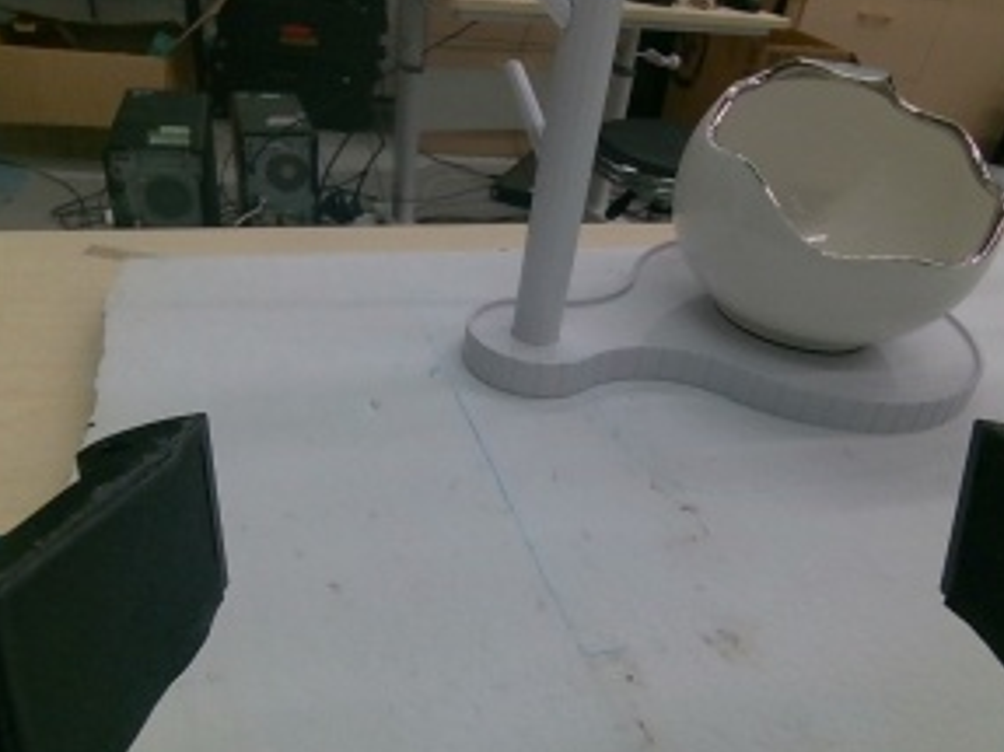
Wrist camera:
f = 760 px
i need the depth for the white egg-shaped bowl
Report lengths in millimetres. Roughly 368 mm from the viewpoint.
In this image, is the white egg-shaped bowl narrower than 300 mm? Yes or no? yes
